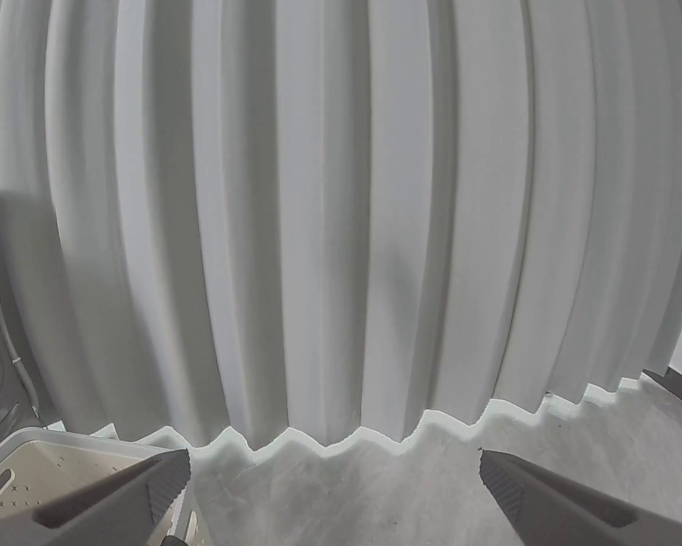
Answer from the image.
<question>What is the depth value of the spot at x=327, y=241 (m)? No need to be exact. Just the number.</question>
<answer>0.64</answer>
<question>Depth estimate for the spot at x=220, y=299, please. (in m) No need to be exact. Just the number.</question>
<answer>0.68</answer>
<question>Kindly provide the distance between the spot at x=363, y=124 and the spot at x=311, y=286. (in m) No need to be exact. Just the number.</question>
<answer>0.37</answer>
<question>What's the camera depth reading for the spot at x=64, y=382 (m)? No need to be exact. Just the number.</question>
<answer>0.66</answer>
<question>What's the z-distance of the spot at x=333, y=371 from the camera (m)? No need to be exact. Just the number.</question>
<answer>0.73</answer>
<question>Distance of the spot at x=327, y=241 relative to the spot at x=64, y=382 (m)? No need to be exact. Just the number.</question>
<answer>0.84</answer>
